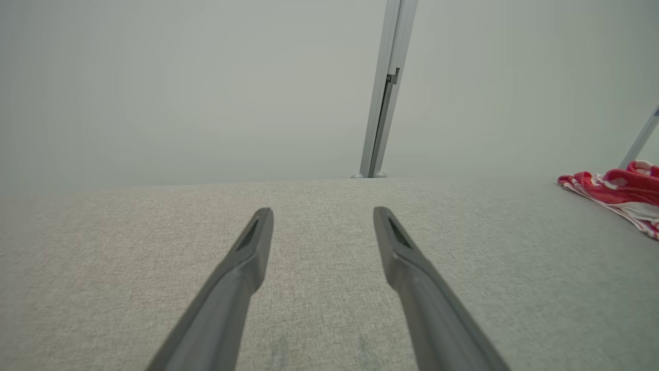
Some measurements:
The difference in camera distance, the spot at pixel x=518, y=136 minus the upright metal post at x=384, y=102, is 14.7cm.
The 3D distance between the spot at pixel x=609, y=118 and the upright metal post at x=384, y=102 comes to 87.1cm.
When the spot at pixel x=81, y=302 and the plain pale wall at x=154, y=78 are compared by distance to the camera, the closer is the spot at pixel x=81, y=302.
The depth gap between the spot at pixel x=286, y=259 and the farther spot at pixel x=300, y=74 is 32.8cm.
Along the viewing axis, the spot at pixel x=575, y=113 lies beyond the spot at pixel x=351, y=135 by 14.9cm.
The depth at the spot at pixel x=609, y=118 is 82.5cm.
